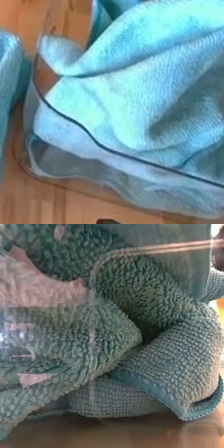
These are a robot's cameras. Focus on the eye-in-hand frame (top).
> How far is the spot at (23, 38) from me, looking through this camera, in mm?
416 millimeters.
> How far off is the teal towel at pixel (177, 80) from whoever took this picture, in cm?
28.1 centimeters.
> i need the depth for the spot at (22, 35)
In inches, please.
16.4 inches.
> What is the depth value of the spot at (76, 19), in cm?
45.4 centimeters.
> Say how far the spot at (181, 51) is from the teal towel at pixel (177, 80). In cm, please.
1.6 centimeters.
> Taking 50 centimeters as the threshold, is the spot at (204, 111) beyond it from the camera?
Nope.
